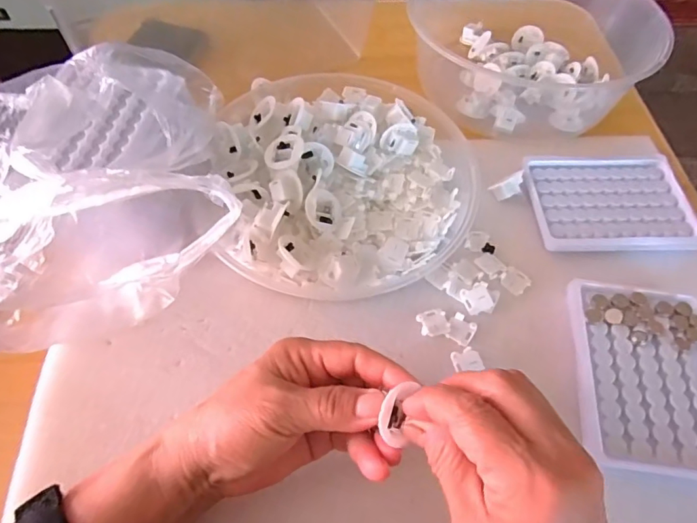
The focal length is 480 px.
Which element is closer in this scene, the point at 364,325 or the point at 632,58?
the point at 364,325

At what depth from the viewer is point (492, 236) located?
0.396 m

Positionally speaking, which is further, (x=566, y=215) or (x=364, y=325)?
(x=566, y=215)

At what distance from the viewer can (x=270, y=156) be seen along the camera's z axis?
1.217ft

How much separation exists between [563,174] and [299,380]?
0.307m

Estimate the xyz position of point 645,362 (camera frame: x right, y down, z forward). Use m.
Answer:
(0.204, 0.069, 0.327)

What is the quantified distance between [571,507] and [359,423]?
10.0cm

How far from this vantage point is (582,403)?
1.030 feet

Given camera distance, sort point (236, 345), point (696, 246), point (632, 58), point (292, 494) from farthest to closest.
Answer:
point (632, 58) > point (696, 246) > point (236, 345) > point (292, 494)

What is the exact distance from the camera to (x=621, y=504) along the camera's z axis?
11.15 inches

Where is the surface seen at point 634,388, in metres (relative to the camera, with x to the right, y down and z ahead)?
(0.191, 0.085, 0.318)

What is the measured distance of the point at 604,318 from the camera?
0.342 metres

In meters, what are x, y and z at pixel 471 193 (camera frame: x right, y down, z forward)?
(0.097, -0.053, 0.373)

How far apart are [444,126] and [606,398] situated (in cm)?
24.9

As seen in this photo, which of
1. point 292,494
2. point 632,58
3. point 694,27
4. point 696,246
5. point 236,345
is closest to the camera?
point 292,494

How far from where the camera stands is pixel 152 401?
317mm

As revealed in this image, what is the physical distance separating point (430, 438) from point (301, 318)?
6.12 inches

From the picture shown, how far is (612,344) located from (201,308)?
0.296 metres

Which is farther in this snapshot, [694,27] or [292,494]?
[694,27]

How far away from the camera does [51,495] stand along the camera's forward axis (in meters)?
0.245

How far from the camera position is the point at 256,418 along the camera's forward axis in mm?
244

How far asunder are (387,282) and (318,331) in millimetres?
63

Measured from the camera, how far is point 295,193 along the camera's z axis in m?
0.357
